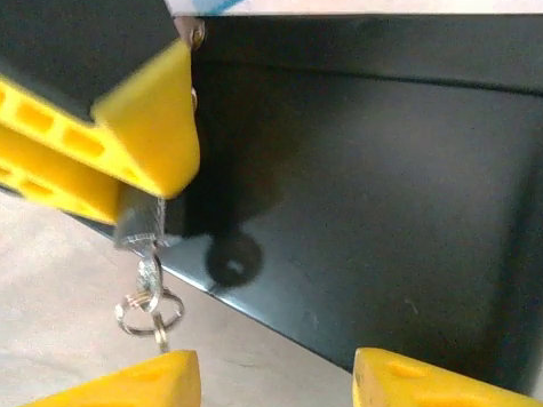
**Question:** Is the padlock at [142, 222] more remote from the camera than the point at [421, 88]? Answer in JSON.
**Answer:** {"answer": true}

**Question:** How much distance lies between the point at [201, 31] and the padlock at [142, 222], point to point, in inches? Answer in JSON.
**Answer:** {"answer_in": 2.6}

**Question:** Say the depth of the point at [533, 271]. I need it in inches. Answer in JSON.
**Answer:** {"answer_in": 3.6}

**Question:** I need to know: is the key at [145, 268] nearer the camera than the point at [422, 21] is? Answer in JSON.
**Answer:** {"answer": false}

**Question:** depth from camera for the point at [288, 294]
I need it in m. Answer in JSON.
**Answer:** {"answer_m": 0.122}

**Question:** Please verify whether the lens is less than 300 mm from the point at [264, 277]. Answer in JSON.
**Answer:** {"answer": true}

